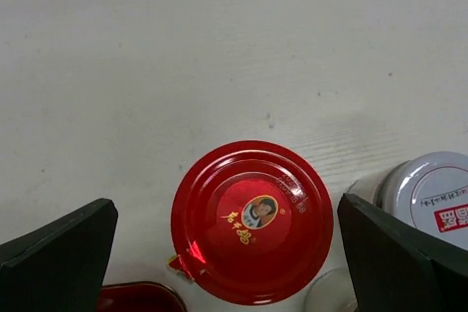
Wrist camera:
The pale grey lid sits five inches from the gripper's fingertips.
